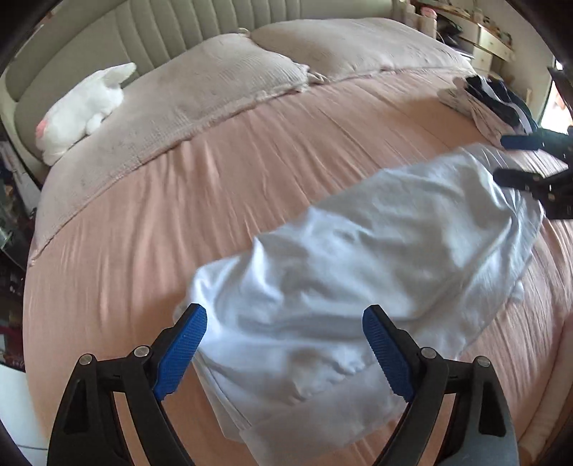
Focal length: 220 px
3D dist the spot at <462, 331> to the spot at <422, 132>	23.6 cm
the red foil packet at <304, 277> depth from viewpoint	no red foil packet in view
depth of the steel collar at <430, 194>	steel collar not found
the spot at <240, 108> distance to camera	26.9 cm
